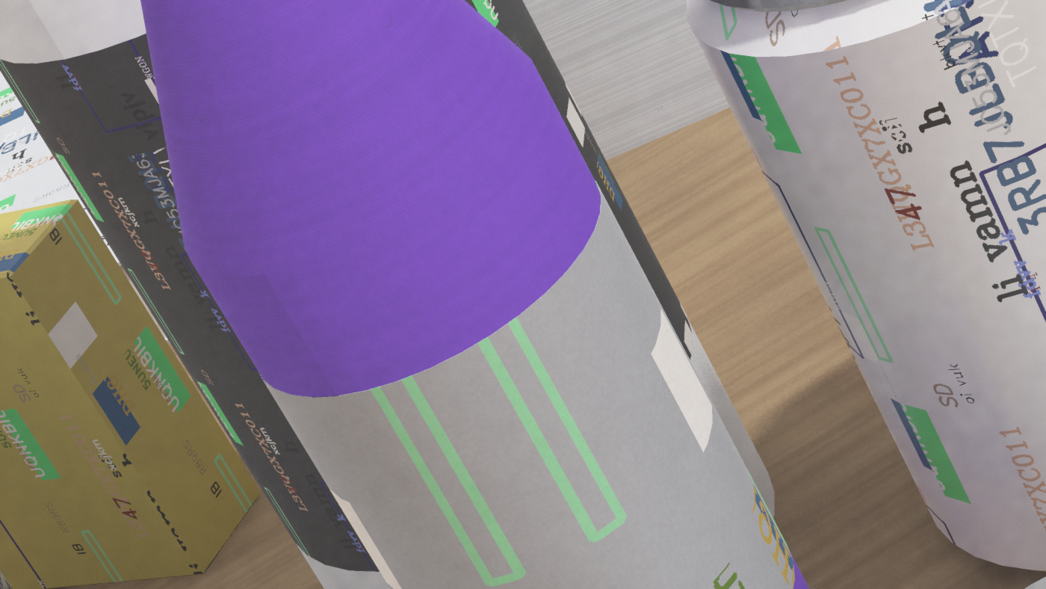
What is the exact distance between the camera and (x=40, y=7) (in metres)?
0.474

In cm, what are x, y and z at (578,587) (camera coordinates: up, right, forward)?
(-4.5, 0.9, 43.7)

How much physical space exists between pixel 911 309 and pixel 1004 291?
0.017 metres

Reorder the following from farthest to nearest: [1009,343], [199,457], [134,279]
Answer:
[199,457] > [134,279] > [1009,343]

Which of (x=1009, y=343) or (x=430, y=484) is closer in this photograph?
(x=430, y=484)

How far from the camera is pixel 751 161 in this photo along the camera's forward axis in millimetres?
690

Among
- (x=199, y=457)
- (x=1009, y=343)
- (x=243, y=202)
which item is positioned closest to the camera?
(x=243, y=202)

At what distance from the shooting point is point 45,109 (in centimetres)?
49.4

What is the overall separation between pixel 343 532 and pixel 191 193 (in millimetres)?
123

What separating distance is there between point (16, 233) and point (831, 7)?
0.787 ft

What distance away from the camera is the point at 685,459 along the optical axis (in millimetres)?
442

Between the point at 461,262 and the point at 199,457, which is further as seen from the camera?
the point at 199,457

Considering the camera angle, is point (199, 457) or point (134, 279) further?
point (199, 457)

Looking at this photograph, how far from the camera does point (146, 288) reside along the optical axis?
1.690 feet

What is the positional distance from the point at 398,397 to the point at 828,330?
0.206 meters

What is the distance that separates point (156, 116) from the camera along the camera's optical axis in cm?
48.0

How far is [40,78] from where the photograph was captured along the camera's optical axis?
1.598 feet

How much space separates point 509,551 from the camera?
433mm

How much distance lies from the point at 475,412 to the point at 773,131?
0.260 feet

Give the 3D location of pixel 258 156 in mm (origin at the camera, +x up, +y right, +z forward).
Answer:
(20, -38, 408)

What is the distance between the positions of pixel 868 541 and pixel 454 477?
0.446ft

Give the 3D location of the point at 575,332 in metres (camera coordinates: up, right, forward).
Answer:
(-0.006, 0.008, 0.425)

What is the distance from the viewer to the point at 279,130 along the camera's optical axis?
40.6cm
